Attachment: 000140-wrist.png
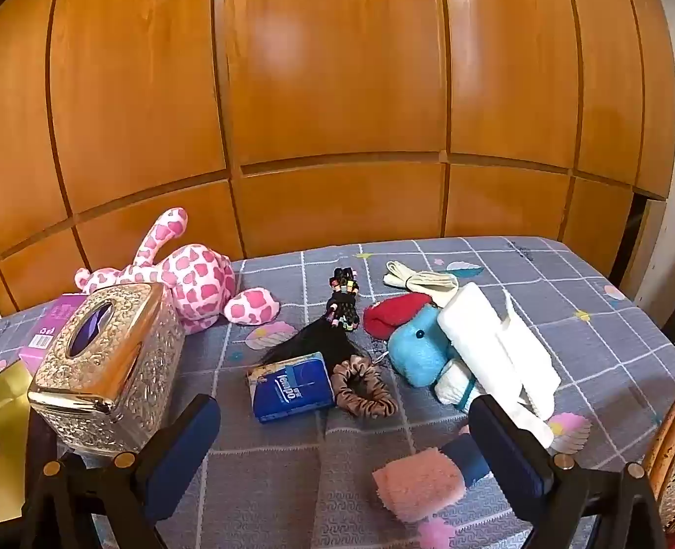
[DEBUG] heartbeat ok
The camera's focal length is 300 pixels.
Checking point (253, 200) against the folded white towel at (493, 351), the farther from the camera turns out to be point (253, 200).
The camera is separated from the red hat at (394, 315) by 30.5 centimeters.
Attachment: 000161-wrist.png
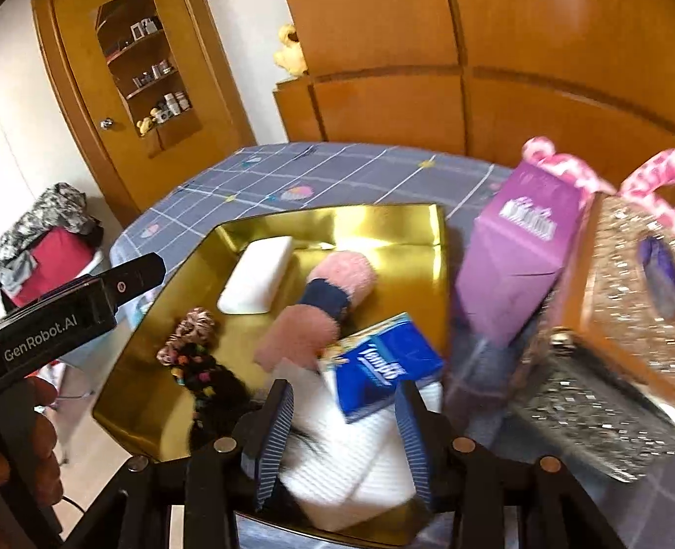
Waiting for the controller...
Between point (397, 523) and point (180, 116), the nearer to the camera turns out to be point (397, 523).
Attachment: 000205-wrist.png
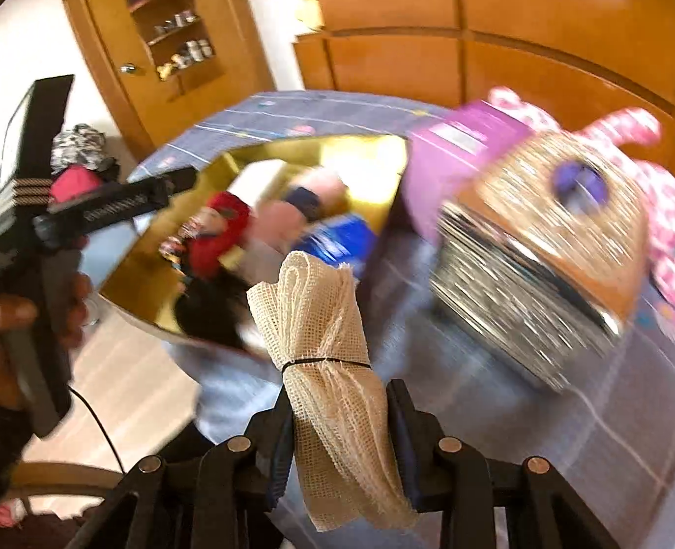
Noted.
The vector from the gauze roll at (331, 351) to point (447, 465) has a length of 5.4 centimeters.
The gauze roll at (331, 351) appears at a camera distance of 10.2 centimeters.
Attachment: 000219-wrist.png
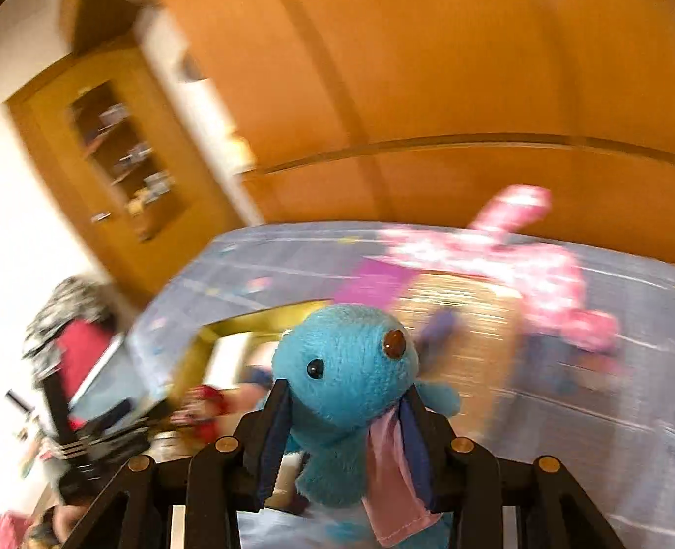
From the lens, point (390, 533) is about 8.8 centimeters away.
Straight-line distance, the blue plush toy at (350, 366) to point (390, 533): 7.6 centimeters.
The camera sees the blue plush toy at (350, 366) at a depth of 9.9 centimeters.
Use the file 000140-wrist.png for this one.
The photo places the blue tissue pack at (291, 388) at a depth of 26.4 centimeters.
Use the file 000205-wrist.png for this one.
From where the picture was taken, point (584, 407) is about 14.5 centimeters away.
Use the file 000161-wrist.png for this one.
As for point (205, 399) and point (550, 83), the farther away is point (550, 83).
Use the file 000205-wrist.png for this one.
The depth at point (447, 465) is 6.4 centimeters.
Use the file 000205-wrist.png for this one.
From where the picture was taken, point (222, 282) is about 24.1 centimeters away.
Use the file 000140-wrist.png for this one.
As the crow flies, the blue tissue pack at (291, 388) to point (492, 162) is 55.9 centimeters.
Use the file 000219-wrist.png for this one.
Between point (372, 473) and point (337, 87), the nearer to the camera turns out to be point (372, 473).
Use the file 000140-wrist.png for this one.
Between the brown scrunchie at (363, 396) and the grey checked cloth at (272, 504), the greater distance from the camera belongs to the brown scrunchie.
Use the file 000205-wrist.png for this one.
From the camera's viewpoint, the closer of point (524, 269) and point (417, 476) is point (417, 476).
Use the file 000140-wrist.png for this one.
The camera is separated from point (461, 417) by 25.2 centimeters.
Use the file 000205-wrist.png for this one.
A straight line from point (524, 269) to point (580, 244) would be 3.5 centimeters long.
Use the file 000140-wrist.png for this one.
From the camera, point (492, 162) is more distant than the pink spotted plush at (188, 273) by 21.9 centimeters.
